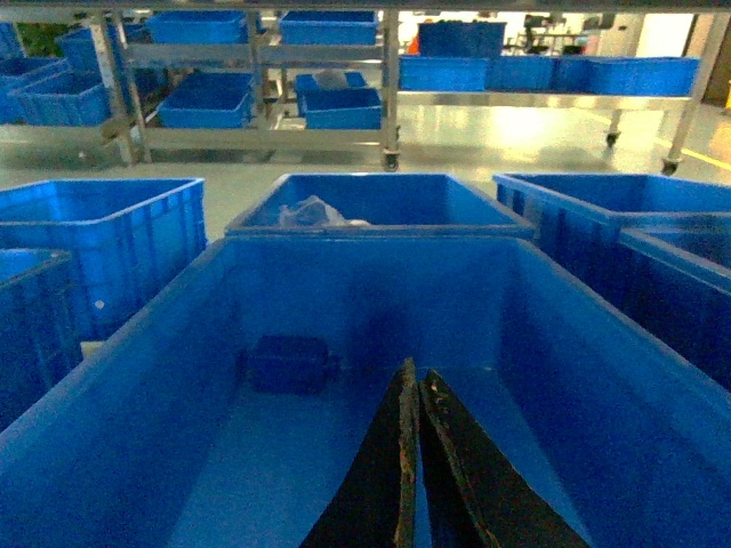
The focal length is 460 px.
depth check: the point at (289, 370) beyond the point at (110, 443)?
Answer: Yes.
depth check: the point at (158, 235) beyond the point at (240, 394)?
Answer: Yes.
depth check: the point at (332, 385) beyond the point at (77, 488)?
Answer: Yes.
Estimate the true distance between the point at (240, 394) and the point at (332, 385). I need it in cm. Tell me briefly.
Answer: Somewhere around 9.8cm.
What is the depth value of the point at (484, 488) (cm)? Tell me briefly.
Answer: 6.5cm, roughly.
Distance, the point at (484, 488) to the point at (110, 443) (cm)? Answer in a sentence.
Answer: The distance is about 24.5cm.
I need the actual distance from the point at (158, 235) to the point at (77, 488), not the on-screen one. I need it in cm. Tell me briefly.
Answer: roughly 56.7cm
